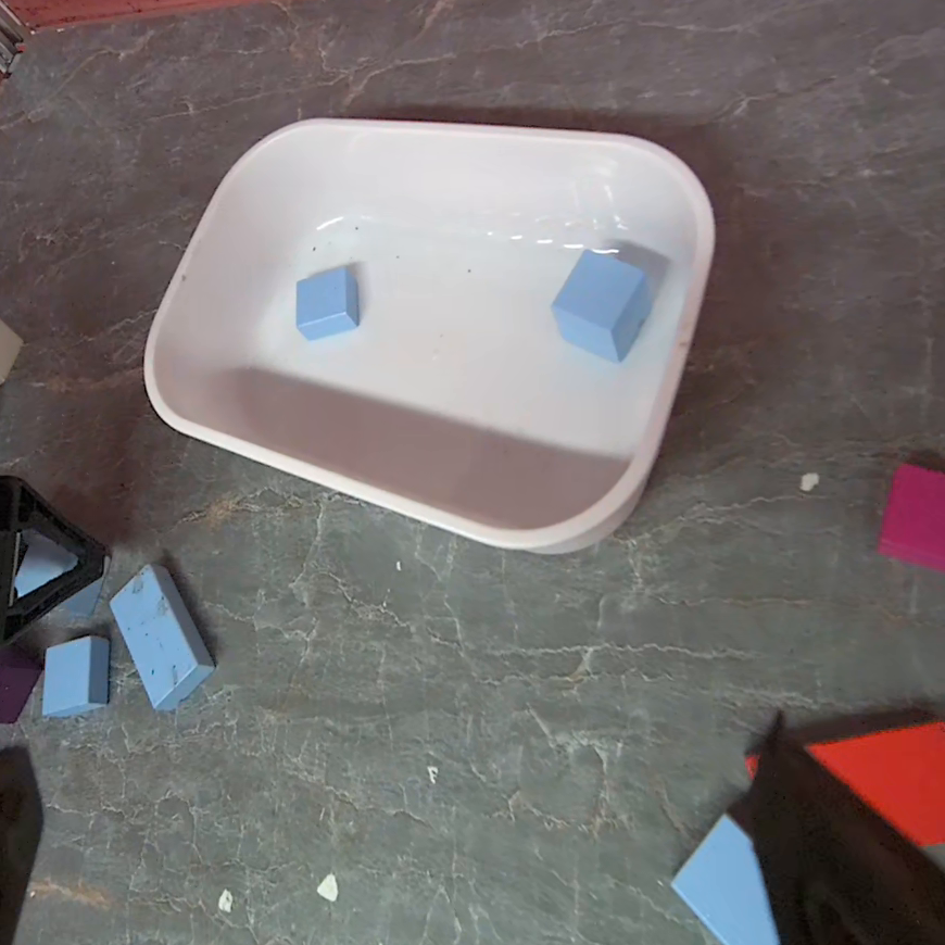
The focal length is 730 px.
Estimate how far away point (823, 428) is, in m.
0.286
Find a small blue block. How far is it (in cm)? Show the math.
Location: (604, 301)
Endpoints: (566, 282), (641, 326)
Size in the image = sqrt((641 - 566)^2 + (326 - 282)^2) = 87 px
Actual size ≈ 3.6 cm
Distance from the camera = focal length * actual size / size in the image = 730 * 3.6 / 87 = 30.2 cm
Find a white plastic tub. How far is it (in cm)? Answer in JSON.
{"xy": [444, 410], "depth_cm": 35.2}
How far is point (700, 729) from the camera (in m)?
0.264
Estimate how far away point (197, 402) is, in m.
0.367
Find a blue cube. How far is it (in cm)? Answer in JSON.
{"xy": [328, 297], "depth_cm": 38.8}
